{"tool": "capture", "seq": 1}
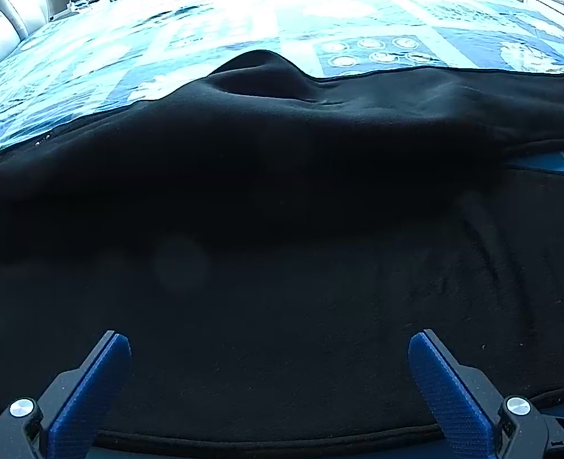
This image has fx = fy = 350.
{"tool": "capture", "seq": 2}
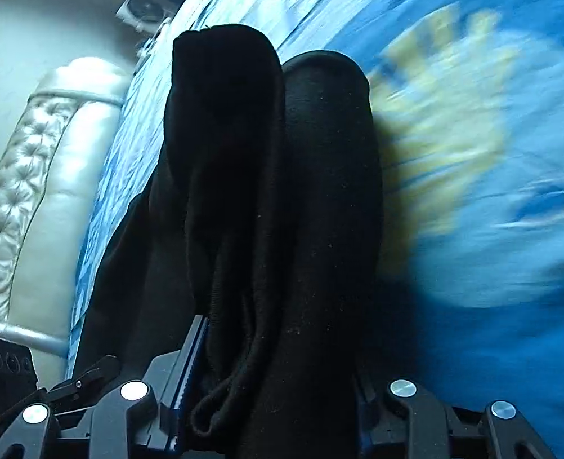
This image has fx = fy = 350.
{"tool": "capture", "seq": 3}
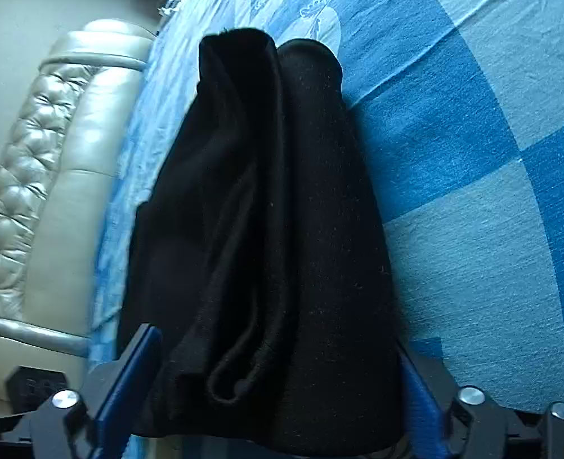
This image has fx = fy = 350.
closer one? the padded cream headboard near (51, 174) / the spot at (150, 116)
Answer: The spot at (150, 116).
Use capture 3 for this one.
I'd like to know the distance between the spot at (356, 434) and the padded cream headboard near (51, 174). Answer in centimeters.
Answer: About 138.9cm.
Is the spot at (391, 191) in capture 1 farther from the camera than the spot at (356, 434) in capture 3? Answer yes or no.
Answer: Yes.
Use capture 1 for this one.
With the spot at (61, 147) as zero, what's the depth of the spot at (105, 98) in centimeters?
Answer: About 16.8cm.
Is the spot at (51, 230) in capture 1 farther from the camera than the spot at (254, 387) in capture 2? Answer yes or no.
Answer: Yes.
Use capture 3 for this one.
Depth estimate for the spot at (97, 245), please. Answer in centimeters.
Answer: About 108.8cm.
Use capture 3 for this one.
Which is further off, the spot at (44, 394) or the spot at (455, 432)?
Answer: The spot at (44, 394).
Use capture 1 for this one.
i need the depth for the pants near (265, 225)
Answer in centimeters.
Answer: About 19.4cm.
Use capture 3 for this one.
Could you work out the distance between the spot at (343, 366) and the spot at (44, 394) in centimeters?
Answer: About 33.0cm.
